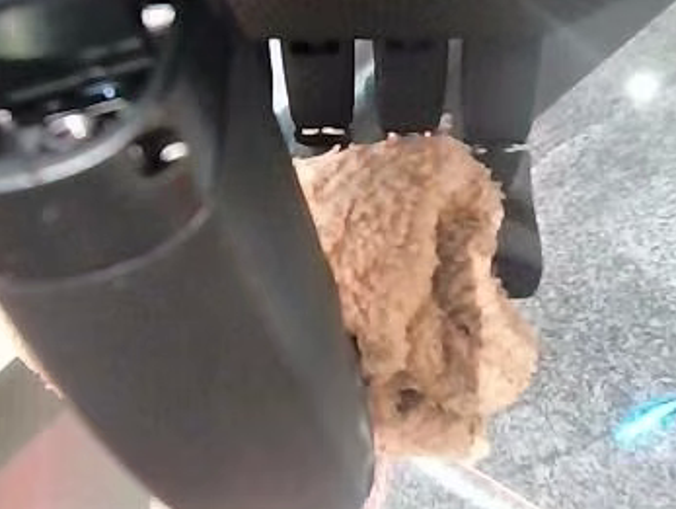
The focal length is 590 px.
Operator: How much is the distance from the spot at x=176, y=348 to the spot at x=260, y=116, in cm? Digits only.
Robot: 3.3
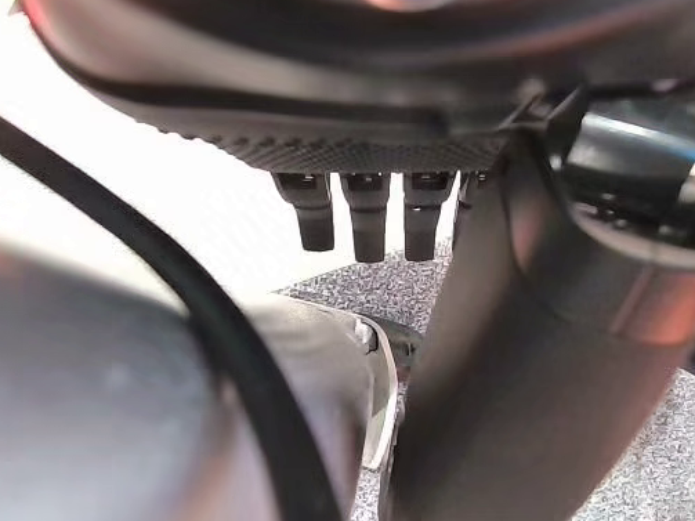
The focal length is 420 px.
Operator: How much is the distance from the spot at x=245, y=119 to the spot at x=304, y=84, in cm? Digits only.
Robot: 1.4
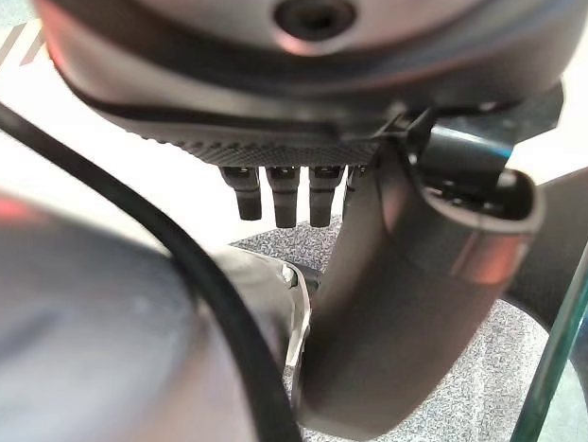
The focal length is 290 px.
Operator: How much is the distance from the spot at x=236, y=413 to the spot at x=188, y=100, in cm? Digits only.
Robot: 7.0
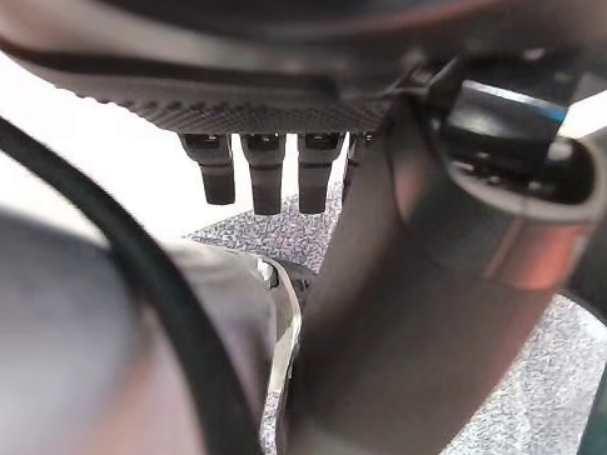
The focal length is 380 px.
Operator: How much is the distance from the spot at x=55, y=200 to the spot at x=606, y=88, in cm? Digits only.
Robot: 11.4
